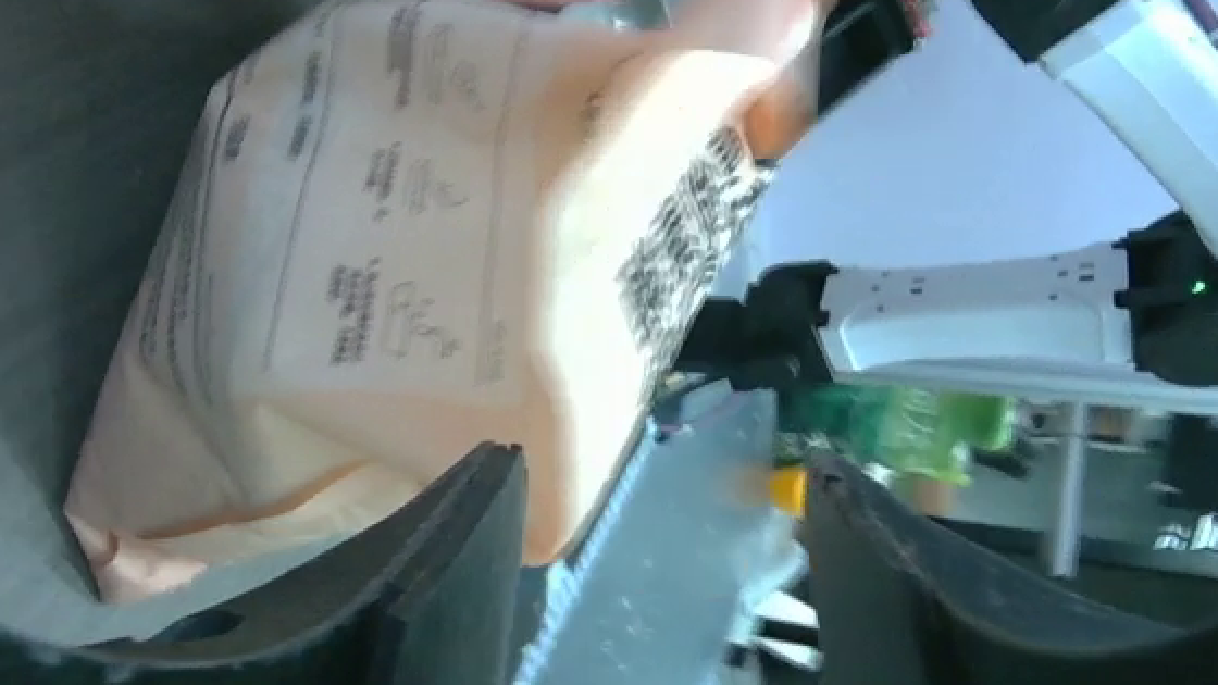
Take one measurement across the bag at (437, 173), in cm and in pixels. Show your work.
True size: about 13.3 cm
Opposite edges: (240, 65), (692, 313)
Size in the image = sqrt((692 - 240)^2 + (313 - 65)^2) = 516 px
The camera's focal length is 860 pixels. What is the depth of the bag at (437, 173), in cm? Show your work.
Distance from the camera = focal length * true size / size in the image = 860 * 13.3 / 516 = 22.2 cm
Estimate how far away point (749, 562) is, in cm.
104.3
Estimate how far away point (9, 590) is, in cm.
24.0
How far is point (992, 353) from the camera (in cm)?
55.3
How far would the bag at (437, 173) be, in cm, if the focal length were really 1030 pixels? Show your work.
Distance from the camera = focal length * true size / size in the image = 1030 * 13.3 / 516 = 26.5 cm
